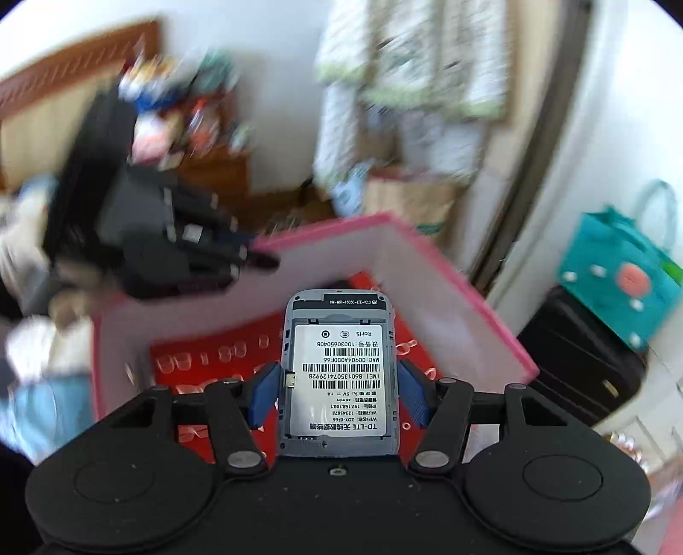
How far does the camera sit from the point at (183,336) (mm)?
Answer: About 290 millimetres.
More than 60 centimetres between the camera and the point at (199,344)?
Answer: No.
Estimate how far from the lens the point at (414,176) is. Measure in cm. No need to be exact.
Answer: About 112 centimetres.
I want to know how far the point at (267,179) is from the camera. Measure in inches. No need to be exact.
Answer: About 60 inches.
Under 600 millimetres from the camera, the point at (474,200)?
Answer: No.
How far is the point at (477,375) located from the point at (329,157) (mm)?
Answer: About 851 millimetres.
